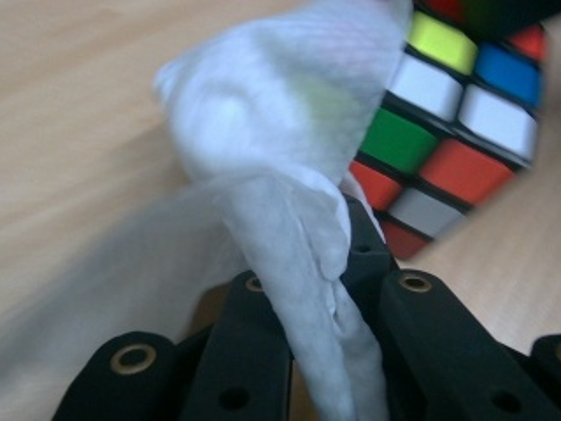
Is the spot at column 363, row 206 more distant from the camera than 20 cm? No.
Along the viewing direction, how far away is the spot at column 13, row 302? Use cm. Maybe 10.1 cm.
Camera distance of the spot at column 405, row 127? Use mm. Looks like 79 mm.
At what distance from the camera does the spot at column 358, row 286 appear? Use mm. About 80 mm from the camera.
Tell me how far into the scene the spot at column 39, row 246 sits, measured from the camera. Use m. Roughly 0.110 m from the viewpoint.
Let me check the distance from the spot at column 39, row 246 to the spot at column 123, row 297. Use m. Somewhere around 0.029 m.
